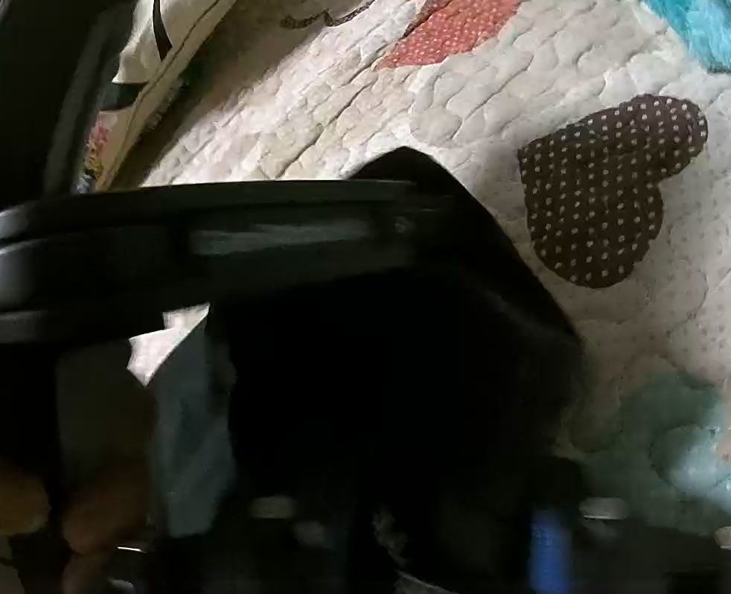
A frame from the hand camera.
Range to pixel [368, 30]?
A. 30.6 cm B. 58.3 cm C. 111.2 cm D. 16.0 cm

A. 30.6 cm

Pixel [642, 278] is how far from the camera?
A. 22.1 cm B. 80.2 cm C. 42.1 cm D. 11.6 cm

D. 11.6 cm

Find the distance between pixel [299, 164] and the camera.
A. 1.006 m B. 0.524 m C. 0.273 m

C. 0.273 m

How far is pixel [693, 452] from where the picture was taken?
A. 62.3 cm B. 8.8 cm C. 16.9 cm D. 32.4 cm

B. 8.8 cm

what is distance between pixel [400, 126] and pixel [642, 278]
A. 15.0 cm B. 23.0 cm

A. 15.0 cm

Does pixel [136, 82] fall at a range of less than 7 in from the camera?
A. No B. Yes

A. No

